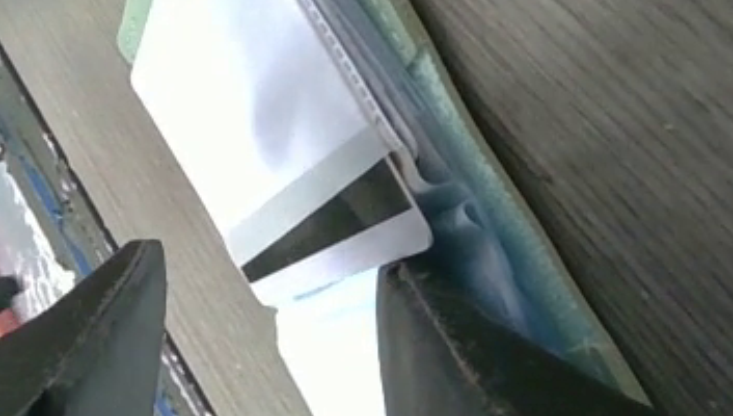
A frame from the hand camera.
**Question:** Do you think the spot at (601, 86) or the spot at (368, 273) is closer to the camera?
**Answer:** The spot at (601, 86).

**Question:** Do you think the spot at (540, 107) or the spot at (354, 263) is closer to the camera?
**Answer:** The spot at (540, 107).

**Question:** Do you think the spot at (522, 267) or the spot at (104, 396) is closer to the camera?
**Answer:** The spot at (104, 396).

